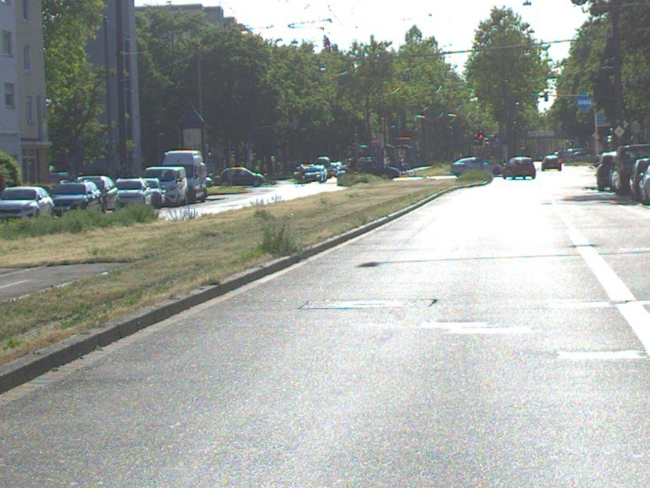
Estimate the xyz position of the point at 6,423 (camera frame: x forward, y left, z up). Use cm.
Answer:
(1446, 185, -103)

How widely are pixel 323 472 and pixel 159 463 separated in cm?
99

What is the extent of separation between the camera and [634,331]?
70.2ft

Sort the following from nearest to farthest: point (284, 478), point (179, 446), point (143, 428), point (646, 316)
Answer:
point (284, 478) < point (179, 446) < point (143, 428) < point (646, 316)

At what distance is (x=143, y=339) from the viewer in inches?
825

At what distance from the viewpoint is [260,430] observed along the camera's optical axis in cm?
1405

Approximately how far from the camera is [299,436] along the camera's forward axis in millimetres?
13542

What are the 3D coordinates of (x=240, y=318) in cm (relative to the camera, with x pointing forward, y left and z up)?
(2398, 82, -72)

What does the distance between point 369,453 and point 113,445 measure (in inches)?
58.1

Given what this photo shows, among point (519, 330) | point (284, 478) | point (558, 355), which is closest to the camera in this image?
point (284, 478)

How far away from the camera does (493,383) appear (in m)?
16.6

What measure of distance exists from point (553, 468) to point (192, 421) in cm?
298

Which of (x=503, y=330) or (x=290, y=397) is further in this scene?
(x=503, y=330)

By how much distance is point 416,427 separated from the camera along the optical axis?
45.6 feet

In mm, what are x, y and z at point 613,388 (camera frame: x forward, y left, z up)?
(16253, -1903, -946)

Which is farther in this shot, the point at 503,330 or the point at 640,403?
the point at 503,330

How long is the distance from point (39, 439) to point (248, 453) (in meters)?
1.41

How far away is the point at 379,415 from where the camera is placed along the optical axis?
14493 mm

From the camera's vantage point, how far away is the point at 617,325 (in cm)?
2240

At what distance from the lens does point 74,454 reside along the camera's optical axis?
1277 centimetres

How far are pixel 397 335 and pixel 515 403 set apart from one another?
6.07 meters

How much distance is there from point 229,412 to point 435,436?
182 centimetres

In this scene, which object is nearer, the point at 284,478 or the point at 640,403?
the point at 284,478
